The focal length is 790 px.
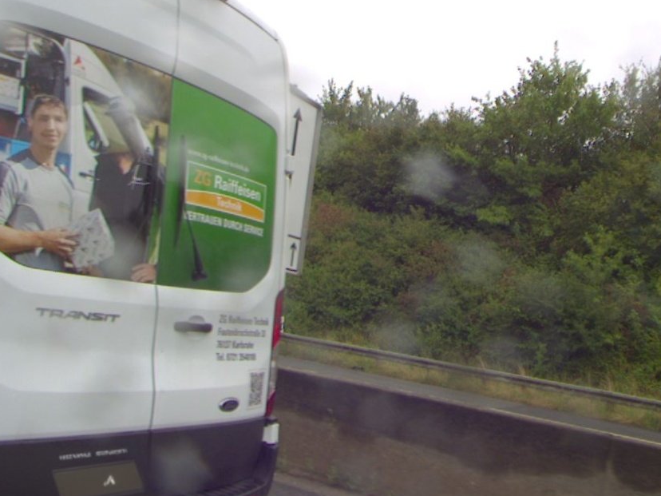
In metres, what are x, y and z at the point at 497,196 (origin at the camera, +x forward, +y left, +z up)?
(35.65, -7.62, 2.22)

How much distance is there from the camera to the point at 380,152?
38935 mm

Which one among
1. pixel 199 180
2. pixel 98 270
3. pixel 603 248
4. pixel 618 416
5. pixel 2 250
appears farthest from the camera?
pixel 603 248

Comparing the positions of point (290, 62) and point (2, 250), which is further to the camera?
point (290, 62)

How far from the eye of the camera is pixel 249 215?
3516 mm

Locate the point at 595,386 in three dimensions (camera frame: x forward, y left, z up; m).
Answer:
(26.24, -9.05, -4.57)

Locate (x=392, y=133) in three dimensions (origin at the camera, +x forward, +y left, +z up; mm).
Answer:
(38362, -3048, 5299)

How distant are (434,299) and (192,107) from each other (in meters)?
27.2

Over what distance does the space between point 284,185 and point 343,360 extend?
78.8 ft

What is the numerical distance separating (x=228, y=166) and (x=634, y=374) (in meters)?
25.5

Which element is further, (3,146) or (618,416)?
(618,416)

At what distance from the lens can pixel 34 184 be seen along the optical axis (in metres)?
2.69

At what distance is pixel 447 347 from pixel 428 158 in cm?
967

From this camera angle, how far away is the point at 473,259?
3187 centimetres

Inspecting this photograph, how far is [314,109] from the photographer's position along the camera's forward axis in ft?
12.9

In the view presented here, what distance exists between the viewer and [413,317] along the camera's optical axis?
3128 cm

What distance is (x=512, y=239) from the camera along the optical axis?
3349cm

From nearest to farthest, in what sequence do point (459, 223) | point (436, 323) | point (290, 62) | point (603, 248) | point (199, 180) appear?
point (199, 180) → point (290, 62) → point (603, 248) → point (436, 323) → point (459, 223)

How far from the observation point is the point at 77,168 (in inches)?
110

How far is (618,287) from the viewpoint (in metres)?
28.0

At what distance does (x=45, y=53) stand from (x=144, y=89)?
0.42 metres

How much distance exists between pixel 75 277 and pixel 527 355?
2670 centimetres

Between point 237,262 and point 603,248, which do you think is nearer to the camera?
point 237,262
